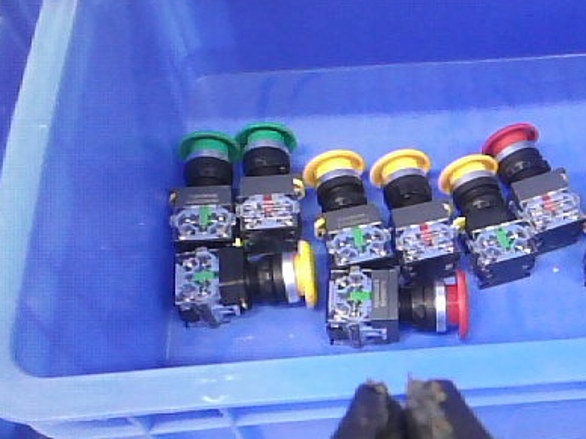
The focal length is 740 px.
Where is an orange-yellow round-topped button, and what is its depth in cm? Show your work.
Pixel: (476, 162)
Opposite edges: (438, 183), (493, 158)
Apparent span = √((493 − 438)² + (183 − 158)²) = 60 px
Real span ≈ 3.6 cm
Distance = focal length × real span / apparent span = 740 × 3.6 / 60 = 44.4 cm
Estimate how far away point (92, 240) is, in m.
0.32
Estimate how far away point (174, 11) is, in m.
0.47
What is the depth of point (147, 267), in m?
0.39
